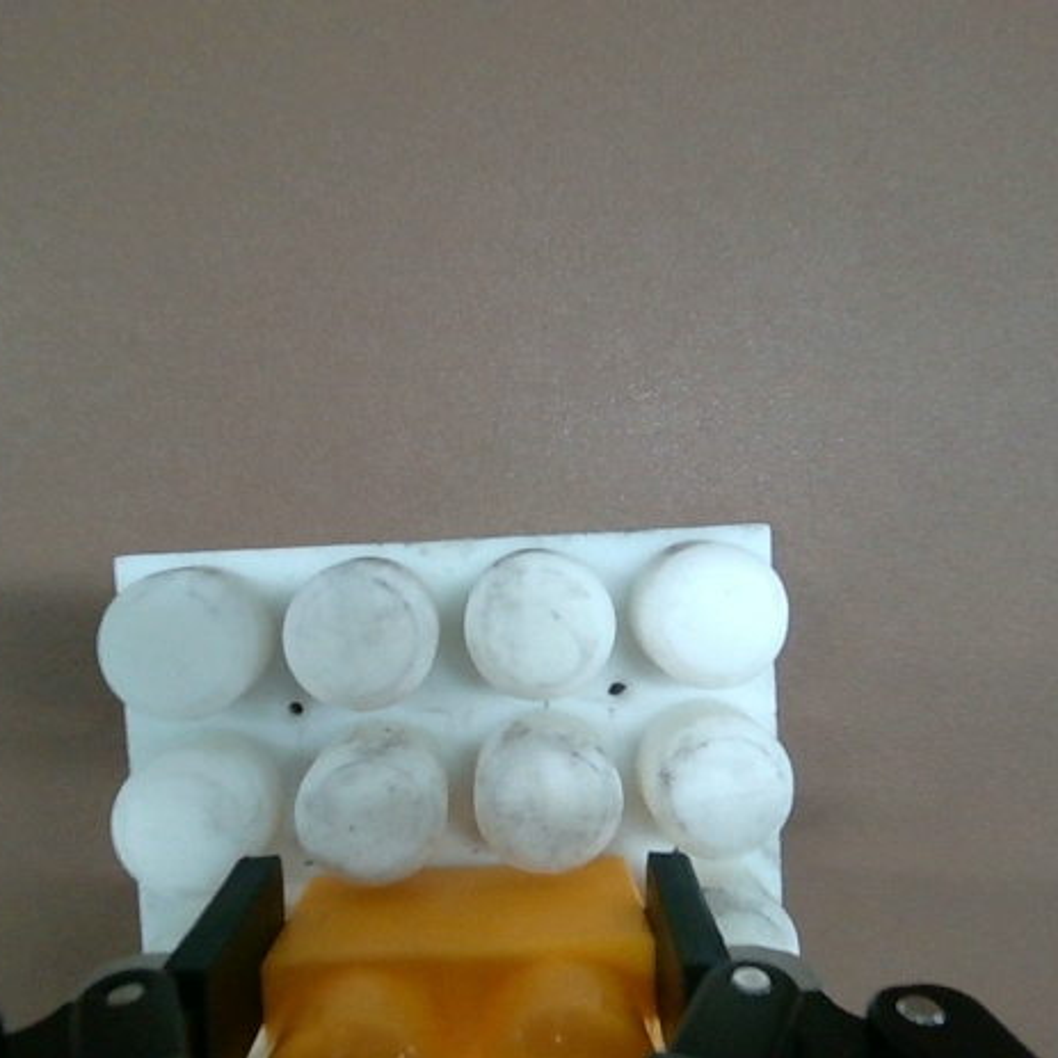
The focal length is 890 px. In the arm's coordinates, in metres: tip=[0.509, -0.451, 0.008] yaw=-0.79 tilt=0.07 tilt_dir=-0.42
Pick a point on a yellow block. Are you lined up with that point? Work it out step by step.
Yellow block: at (458, 972)
Where the gripper would land: (465, 893)
Gap right in the image ~ -0.001 m
Gap up in the image ~ -0.001 m
Image right, in the arm's axes = (cos(yaw), sin(yaw)) = (cos(-0.79), sin(-0.79)) = (0.704, -0.710)
Image up, in the arm's axes = (-sin(yaw), cos(yaw)) = (0.710, 0.704)
Move = gap right * image right + gap up * image up = -0.001 * (0.704, -0.710) + (-0.001) * (0.710, 0.704) = (-0.001, 0.000) m
New position = tip + move = (0.509, -0.451) + (-0.001, 0.000) = (0.508, -0.451) m
Distance to move = sqrt((-0.001)**2 + 0.000**2) = 0.001 m
Lined up (within 0.02 m)? 0.001 < 0.02, so yes
